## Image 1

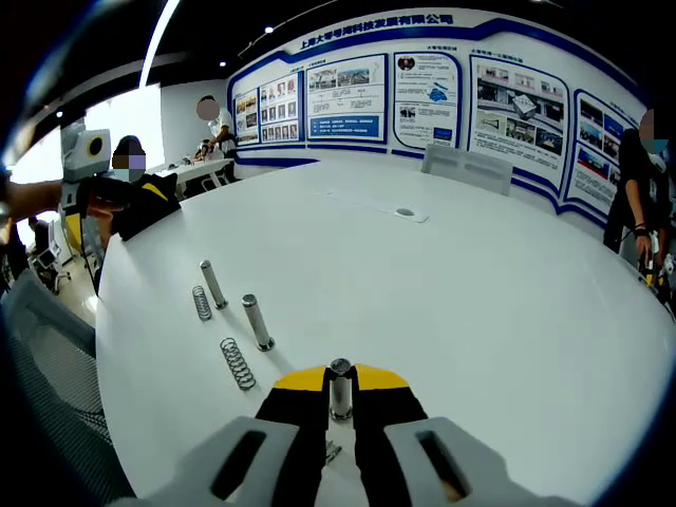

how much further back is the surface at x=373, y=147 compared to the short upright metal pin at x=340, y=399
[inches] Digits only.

82

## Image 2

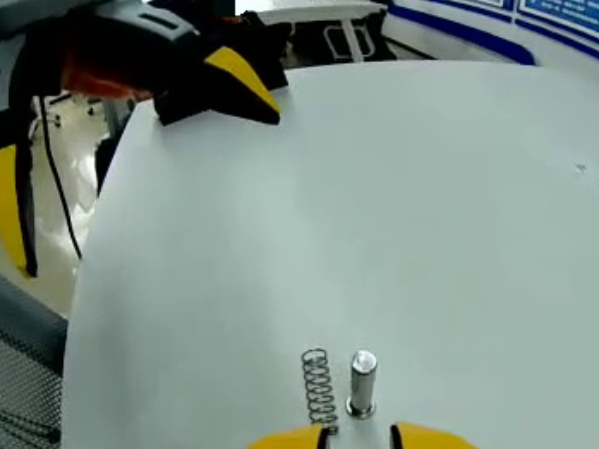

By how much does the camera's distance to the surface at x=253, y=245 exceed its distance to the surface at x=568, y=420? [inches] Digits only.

6

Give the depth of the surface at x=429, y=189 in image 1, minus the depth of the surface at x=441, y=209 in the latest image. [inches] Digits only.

14

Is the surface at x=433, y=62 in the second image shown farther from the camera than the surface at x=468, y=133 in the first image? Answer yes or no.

No

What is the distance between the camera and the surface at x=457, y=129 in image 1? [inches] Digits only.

61

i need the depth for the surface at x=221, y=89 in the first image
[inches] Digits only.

123

